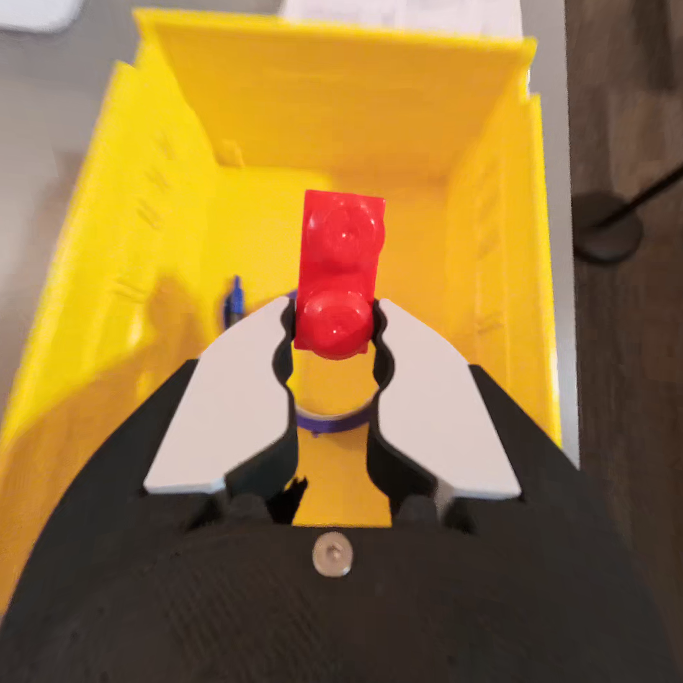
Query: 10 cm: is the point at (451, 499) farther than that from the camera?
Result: no
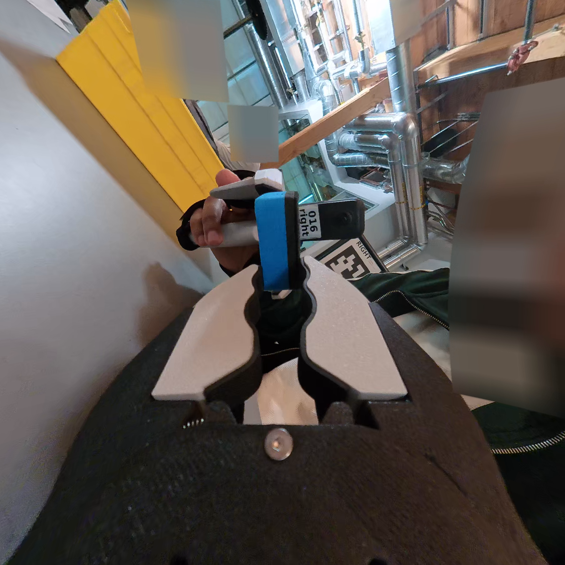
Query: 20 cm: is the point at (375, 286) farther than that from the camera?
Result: yes
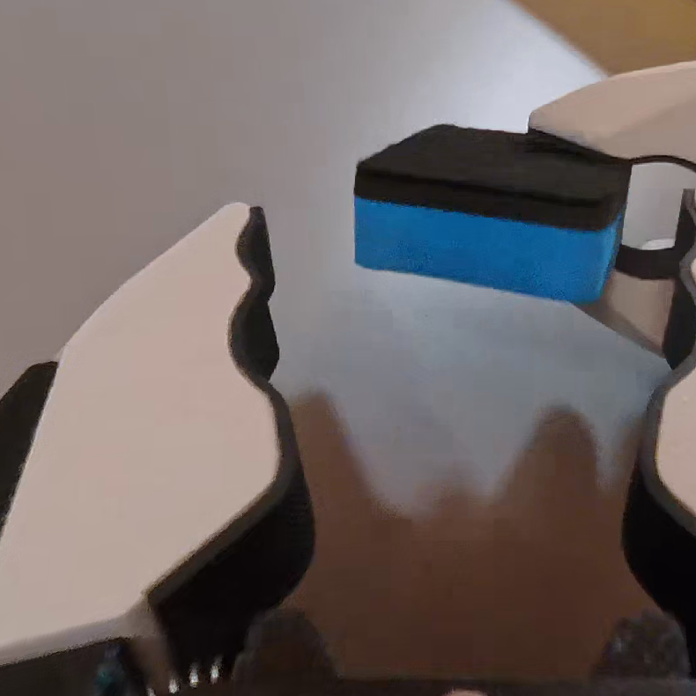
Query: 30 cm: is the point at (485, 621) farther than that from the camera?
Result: no
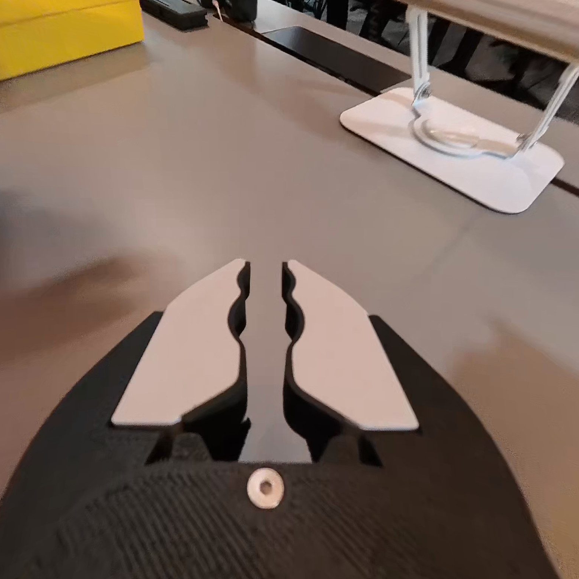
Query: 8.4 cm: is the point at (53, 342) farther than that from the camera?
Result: yes
